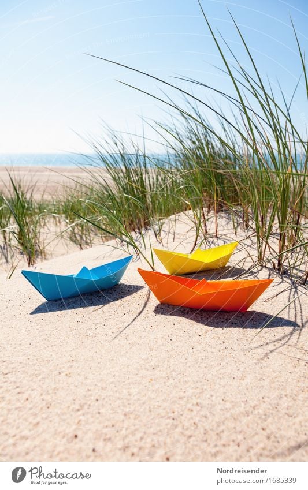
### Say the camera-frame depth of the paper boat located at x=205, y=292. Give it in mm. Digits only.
820

